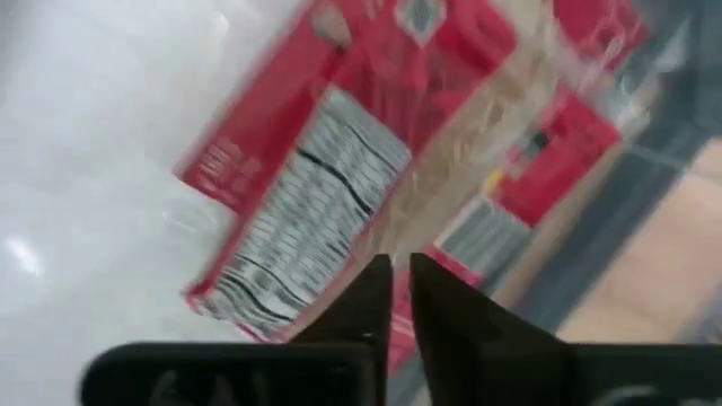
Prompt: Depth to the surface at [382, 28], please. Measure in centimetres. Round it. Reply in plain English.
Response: The camera is 14 centimeters from the surface at [382, 28].

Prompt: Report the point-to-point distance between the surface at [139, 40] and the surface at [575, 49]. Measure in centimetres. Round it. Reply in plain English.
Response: Approximately 18 centimeters.

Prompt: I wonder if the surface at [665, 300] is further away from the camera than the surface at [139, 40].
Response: Yes

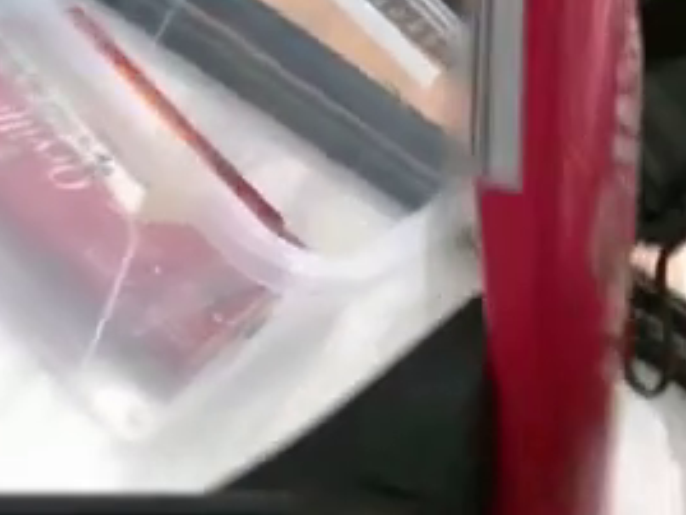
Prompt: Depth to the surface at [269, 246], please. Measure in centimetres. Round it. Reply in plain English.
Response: The camera is 24 centimeters from the surface at [269, 246].

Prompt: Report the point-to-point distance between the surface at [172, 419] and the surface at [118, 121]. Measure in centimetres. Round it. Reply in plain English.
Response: Approximately 15 centimeters.

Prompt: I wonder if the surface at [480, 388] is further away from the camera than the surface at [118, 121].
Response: No

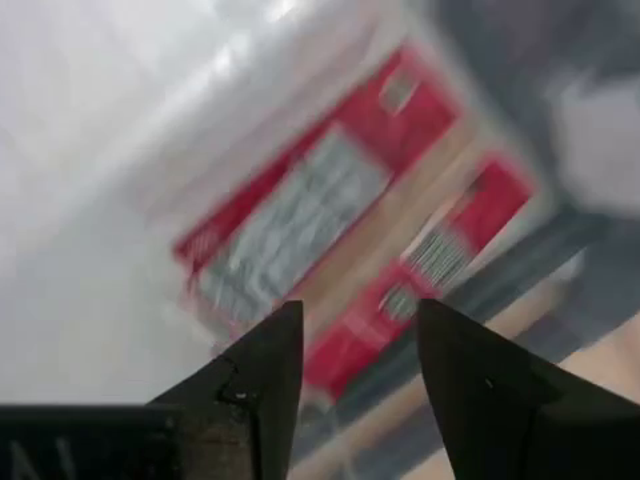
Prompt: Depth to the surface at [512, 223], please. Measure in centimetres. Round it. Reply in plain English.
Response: The camera is 26 centimeters from the surface at [512, 223].

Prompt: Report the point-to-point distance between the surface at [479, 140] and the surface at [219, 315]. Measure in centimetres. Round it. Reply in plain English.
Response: Approximately 17 centimeters.

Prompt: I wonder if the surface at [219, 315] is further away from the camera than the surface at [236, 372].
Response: Yes

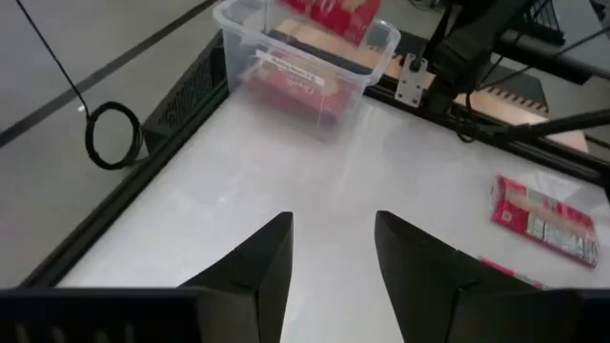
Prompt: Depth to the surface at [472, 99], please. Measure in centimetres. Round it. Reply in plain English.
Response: The camera is 68 centimeters from the surface at [472, 99].

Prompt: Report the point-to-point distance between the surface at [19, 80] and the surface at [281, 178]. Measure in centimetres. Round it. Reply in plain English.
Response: Approximately 187 centimeters.

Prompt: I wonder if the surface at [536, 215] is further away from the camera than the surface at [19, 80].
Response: No

